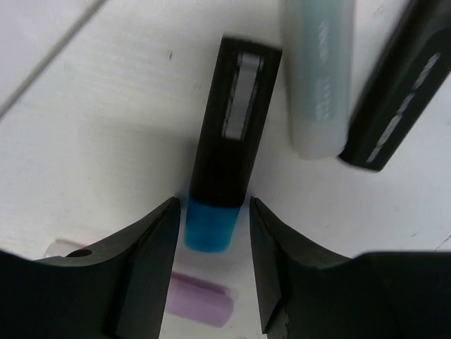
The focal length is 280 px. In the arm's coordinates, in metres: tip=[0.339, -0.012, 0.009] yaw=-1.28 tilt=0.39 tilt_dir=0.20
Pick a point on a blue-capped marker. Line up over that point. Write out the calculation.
Blue-capped marker: pixel (223, 155)
Going straight down, the gripper lands at: (214, 204)
Error right in the picture ≈ 0.005 m
Error up in the picture ≈ 0.035 m
Picture right, in the arm's axes = (cos(yaw), sin(yaw)) = (cos(-1.28), sin(-1.28)) = (0.287, -0.958)
Picture up, in the arm's axes = (-sin(yaw), cos(yaw)) = (0.958, 0.287)
Move = error right × picture right + error up × picture up = 0.005 × (0.287, -0.958) + 0.035 × (0.958, 0.287) = (0.035, 0.005) m
Goal = tip + move = (0.339, -0.012) + (0.035, 0.005) = (0.374, -0.007) m
Distance to move = √(0.035² + 0.005²) = 0.035 m
Already lined up (within 0.02 m)? 0.035 ≥ 0.02, so no
